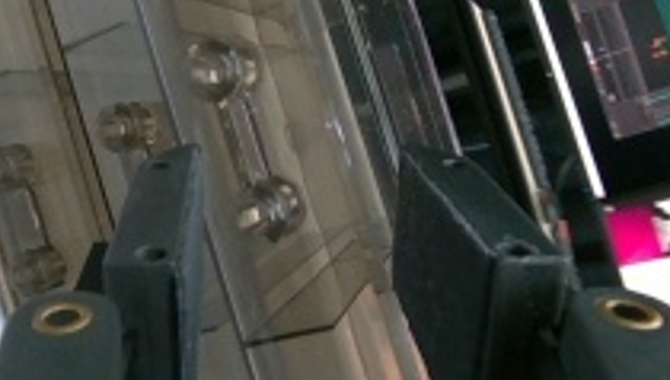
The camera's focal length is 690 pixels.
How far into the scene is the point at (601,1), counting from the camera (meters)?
approximately 1.469m
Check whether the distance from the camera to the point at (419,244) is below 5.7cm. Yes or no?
no
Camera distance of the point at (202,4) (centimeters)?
approximately 13.9cm
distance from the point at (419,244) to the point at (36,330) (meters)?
approximately 0.051m
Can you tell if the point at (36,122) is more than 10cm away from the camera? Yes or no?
yes
